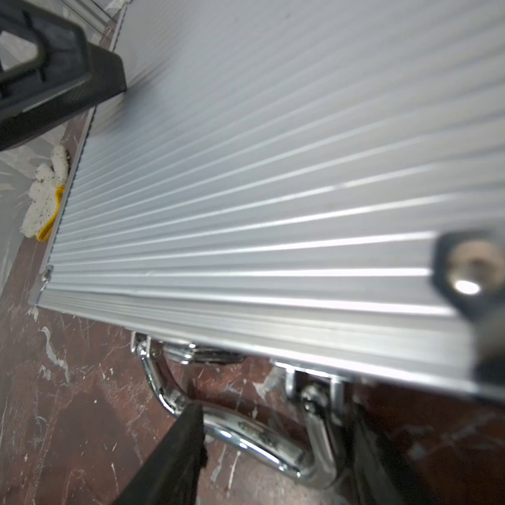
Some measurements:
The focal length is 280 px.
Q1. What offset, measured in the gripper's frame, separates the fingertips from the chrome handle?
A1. Right 1.2cm, then down 1.6cm, then back 0.6cm

